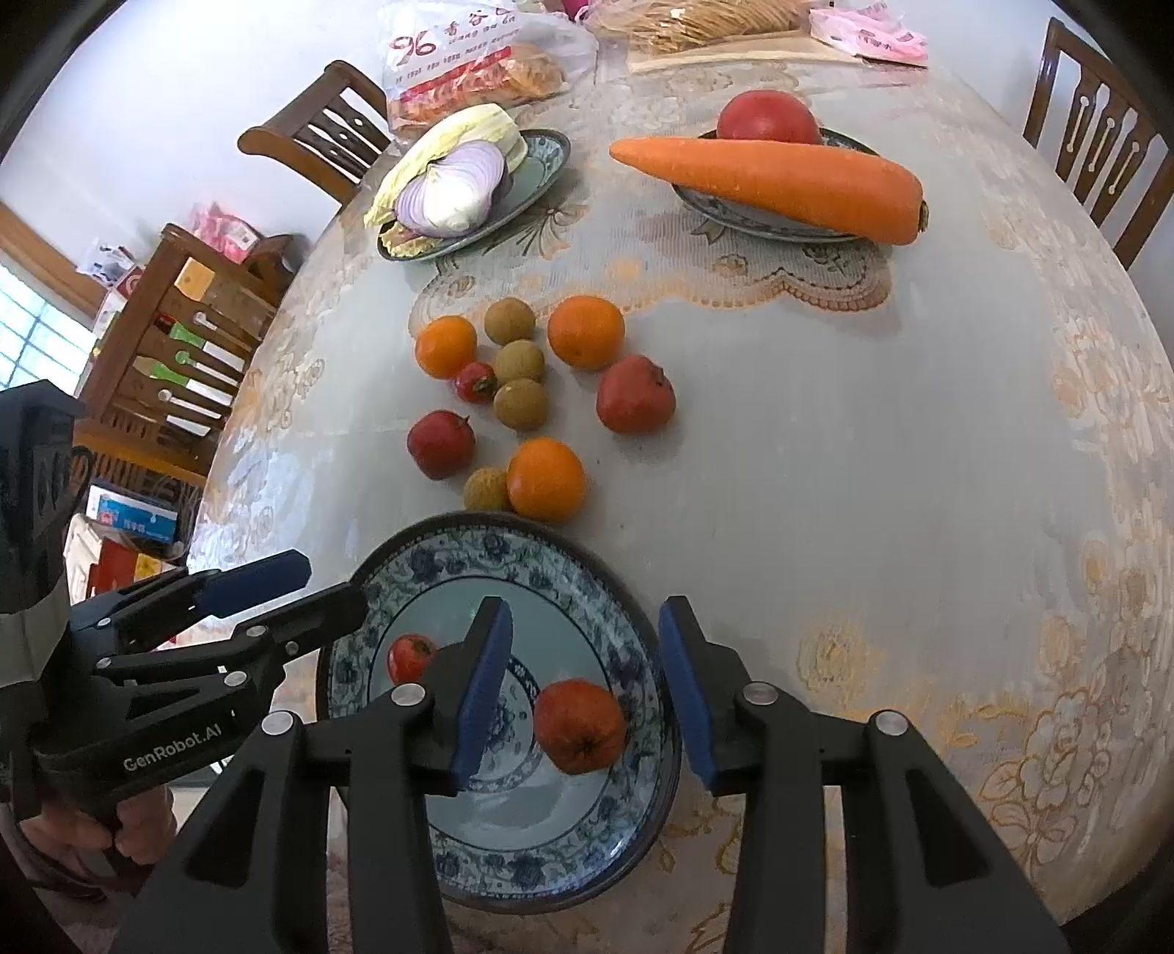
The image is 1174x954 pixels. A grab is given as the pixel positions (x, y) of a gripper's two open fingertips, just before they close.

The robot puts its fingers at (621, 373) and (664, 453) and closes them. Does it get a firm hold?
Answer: Yes

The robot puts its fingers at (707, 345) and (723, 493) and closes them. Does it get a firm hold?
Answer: No

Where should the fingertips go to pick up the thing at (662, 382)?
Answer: [[638, 345], [643, 487]]

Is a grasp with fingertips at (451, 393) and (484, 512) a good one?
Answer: No

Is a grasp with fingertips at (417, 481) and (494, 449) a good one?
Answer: Yes

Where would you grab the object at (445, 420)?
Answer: [[420, 489], [486, 415]]

